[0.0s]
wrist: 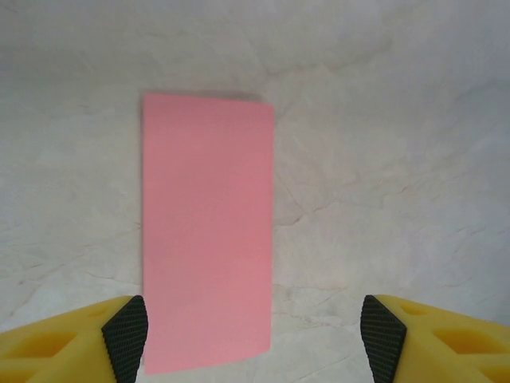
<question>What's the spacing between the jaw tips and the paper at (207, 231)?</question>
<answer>Approx. 0.146 m.</answer>
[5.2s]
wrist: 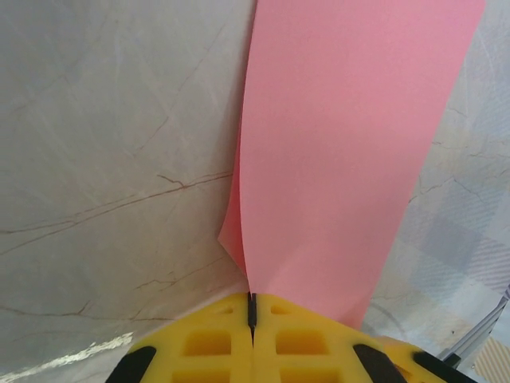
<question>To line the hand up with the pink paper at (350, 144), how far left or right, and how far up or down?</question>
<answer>0.035 m right; 0.039 m up.</answer>
